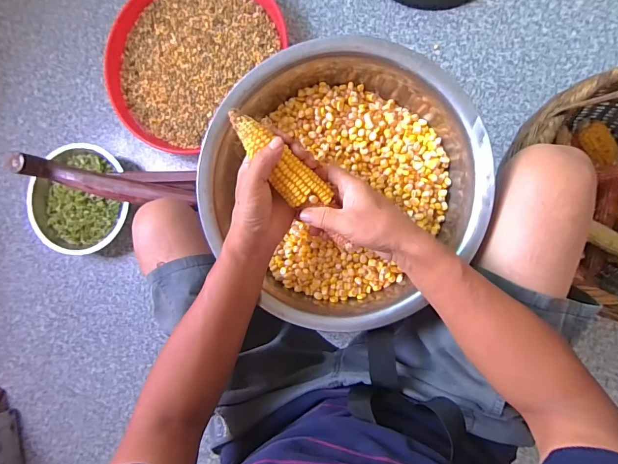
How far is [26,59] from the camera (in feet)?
3.474

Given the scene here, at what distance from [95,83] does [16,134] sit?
10.44 inches

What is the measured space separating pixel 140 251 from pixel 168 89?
2.070 feet

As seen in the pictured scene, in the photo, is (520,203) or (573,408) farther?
(520,203)

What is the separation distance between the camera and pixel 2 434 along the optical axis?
3.055 ft

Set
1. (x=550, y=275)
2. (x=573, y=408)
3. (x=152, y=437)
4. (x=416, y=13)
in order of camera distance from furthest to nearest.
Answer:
1. (x=416, y=13)
2. (x=550, y=275)
3. (x=152, y=437)
4. (x=573, y=408)

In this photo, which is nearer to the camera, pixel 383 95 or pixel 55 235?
pixel 383 95

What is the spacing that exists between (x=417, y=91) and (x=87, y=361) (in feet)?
3.289

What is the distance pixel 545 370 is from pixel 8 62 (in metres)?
1.427

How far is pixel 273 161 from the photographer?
1.344 feet

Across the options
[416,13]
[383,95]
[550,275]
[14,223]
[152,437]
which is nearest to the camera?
[152,437]

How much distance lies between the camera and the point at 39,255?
39.65 inches

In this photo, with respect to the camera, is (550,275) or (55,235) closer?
(550,275)

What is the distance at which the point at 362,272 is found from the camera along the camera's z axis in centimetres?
50.2

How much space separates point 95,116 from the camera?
3.386ft

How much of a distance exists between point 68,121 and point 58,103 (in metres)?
0.059

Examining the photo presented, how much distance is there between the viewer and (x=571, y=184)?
398mm

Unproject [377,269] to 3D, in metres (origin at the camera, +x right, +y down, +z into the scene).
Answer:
(0.091, 0.050, 0.500)

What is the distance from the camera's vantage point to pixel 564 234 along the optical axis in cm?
39.9

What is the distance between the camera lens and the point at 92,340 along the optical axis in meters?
0.971

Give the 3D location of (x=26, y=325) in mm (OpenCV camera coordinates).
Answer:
(-737, 244, 976)

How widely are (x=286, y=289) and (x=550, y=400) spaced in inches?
12.06

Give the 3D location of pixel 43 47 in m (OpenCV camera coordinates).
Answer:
(-0.743, -0.516, 1.064)
